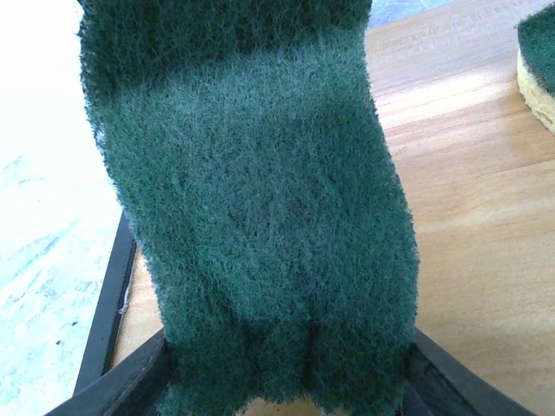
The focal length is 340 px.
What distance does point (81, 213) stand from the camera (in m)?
0.20

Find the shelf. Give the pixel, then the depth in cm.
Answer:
(468, 198), 11.5 cm

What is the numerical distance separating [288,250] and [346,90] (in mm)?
36

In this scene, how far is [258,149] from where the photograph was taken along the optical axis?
2.82 inches

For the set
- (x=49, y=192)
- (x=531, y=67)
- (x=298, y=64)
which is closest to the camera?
(x=298, y=64)

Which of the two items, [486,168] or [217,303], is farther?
[486,168]

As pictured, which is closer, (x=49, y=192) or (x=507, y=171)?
(x=507, y=171)

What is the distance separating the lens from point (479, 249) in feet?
0.34

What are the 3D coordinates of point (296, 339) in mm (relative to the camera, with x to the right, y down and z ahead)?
(4, 31, 80)

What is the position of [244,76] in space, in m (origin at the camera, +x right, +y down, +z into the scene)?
(-0.007, -0.027, 0.070)

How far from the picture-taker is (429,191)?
0.12m

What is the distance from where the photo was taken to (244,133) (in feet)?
0.23

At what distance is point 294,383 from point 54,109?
339mm

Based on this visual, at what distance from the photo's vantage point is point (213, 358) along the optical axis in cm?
7.8

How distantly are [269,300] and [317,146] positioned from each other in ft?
0.12

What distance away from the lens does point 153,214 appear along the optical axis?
0.243 feet

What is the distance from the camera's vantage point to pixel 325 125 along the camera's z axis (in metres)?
0.07

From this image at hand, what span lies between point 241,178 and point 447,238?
74 mm
